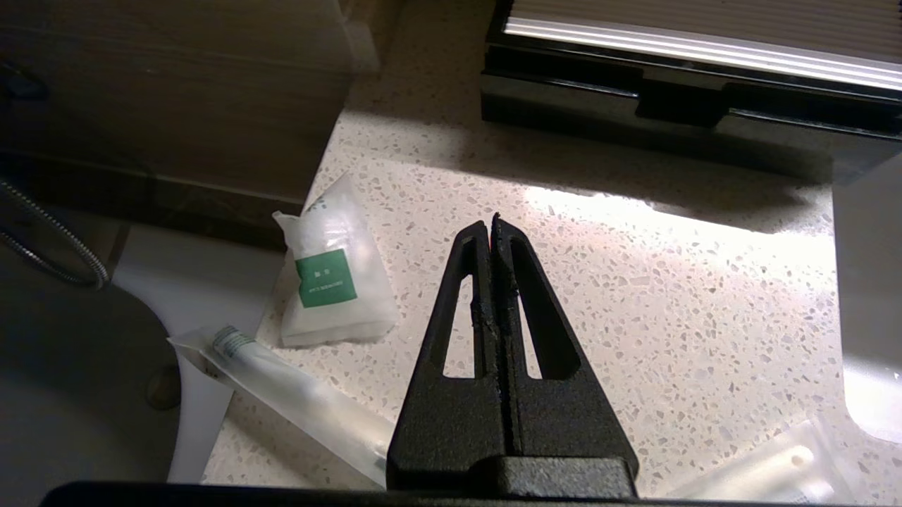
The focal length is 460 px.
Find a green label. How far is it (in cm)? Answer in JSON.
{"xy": [324, 272], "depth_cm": 24.0}
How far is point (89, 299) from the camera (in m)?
0.577
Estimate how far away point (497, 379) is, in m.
0.083
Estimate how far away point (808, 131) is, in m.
0.233
